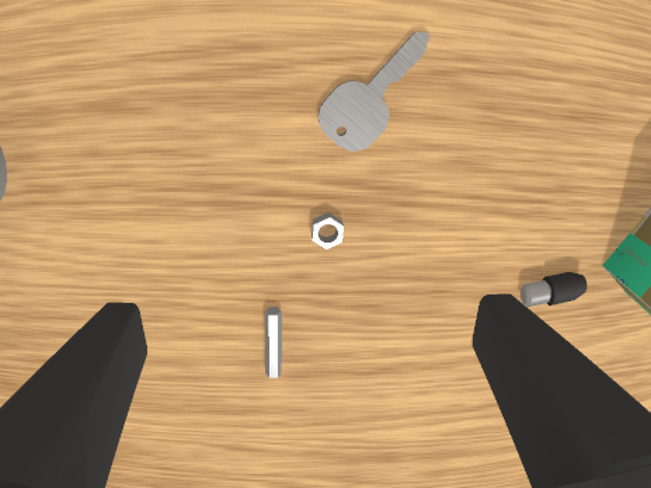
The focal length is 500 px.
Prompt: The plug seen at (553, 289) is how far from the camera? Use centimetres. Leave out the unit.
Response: 22.7

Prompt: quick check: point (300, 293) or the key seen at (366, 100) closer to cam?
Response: key seen at (366, 100)

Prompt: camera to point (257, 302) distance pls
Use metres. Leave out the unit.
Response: 0.230

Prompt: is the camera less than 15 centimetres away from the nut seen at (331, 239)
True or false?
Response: False.

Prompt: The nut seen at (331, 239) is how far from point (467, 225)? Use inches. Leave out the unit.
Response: 2.5

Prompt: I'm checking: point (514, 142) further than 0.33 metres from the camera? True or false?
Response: False.

